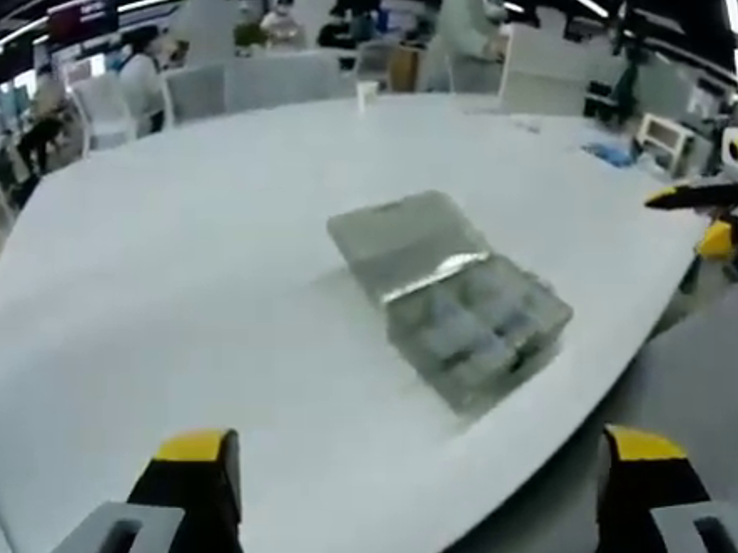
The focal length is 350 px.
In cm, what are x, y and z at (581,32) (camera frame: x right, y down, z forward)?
(308.8, -378.7, 372.4)

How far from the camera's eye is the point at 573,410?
0.284 m

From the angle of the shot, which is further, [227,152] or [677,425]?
[227,152]

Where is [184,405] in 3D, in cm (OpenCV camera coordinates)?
(-17.5, 11.7, 28.3)

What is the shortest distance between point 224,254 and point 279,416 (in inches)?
10.03

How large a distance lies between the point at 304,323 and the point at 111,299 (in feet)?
0.911

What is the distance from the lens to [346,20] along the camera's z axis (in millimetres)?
3224

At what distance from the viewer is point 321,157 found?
0.721m

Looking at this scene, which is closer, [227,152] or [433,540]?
[433,540]

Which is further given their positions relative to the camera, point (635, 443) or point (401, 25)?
point (401, 25)

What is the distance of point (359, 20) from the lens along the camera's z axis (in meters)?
3.125

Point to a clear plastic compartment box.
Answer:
(451, 304)

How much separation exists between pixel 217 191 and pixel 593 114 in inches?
77.50

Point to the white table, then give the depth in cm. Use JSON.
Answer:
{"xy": [181, 294], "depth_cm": 39.3}

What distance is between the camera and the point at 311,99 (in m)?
1.163

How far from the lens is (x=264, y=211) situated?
54.4 centimetres

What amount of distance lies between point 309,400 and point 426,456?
0.369ft

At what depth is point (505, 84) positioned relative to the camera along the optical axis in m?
1.071

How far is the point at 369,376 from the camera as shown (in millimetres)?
321
